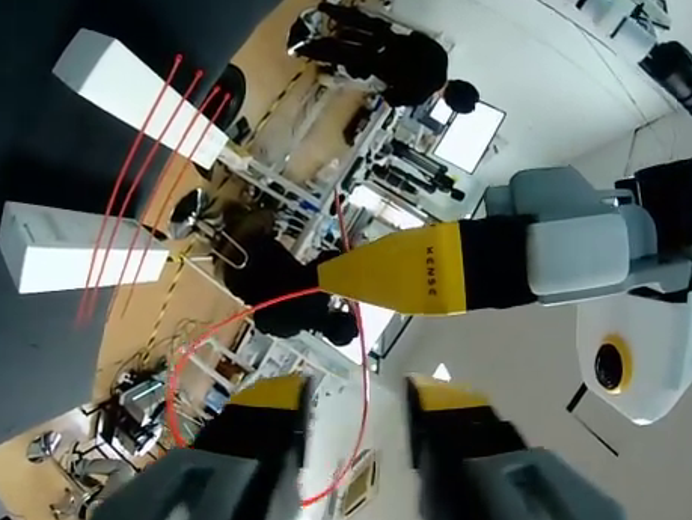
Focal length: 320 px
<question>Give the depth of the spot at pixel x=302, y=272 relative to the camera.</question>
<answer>Estimated at 1.610 meters.</answer>
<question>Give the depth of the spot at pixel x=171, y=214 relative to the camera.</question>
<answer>Estimated at 1.727 meters.</answer>
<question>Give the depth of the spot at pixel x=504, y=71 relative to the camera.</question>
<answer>Estimated at 2.465 meters.</answer>
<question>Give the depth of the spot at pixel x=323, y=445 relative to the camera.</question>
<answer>Estimated at 4.737 meters.</answer>
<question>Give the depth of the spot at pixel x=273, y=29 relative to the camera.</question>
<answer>Estimated at 1.439 meters.</answer>
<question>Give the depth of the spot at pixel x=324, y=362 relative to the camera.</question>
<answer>Estimated at 4.801 meters.</answer>
